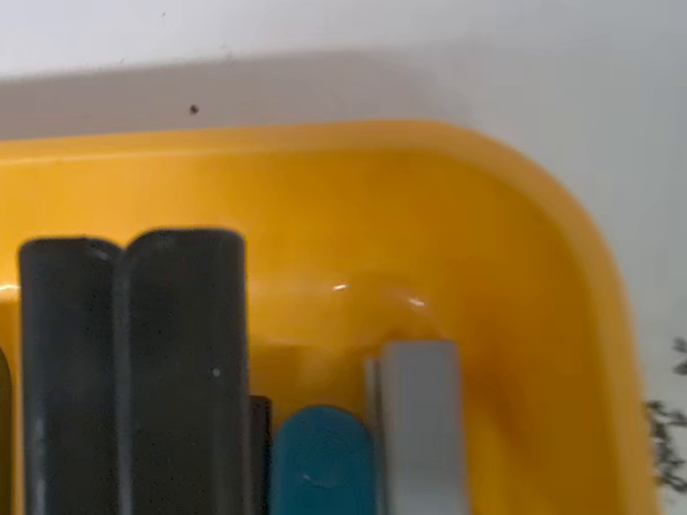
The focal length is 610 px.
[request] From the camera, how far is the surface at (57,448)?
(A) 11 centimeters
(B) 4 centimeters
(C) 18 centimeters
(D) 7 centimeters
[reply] D
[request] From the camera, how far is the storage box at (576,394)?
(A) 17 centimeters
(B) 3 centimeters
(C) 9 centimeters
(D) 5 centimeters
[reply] A
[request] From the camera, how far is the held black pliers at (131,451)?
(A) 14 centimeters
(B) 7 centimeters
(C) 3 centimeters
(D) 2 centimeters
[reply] B
